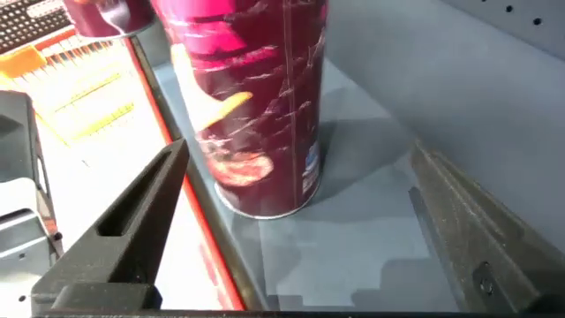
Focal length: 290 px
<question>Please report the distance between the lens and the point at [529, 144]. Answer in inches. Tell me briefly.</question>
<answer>Maybe 7.7 inches.</answer>
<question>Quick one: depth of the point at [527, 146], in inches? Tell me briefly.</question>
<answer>Close to 7.7 inches.</answer>
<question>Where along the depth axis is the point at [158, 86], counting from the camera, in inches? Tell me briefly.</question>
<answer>10.2 inches from the camera.</answer>
